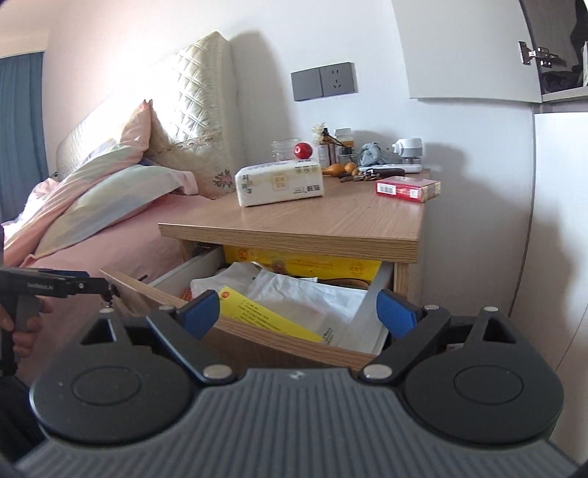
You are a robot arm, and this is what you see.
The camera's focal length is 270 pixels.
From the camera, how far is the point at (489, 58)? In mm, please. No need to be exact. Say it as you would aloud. four hundred thirty-seven millimetres
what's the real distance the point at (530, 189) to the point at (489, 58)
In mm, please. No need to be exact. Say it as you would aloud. three hundred fifty-two millimetres
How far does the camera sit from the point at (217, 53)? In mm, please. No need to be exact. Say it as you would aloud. six hundred ninety-two millimetres
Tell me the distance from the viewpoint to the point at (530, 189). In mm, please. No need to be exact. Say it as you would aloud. five hundred twenty millimetres
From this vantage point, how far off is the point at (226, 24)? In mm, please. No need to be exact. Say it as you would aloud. seven hundred nineteen millimetres
